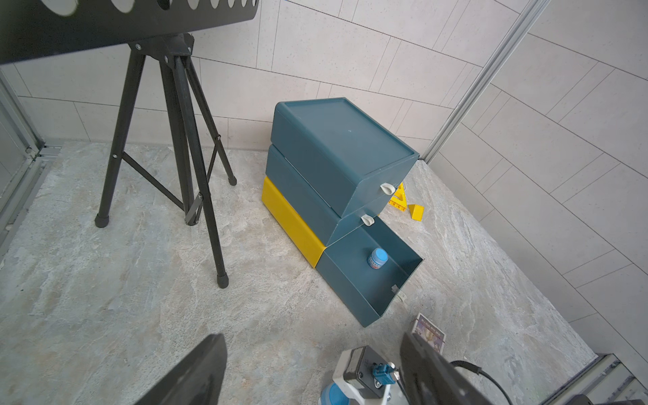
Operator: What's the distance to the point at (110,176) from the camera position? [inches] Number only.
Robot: 12.7
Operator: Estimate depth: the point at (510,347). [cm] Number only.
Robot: 47.3
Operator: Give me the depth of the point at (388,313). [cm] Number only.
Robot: 43.7
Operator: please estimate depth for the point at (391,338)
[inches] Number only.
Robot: 16.1
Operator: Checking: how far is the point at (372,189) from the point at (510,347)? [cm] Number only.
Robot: 45.8
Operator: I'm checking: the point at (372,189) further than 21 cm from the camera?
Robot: Yep
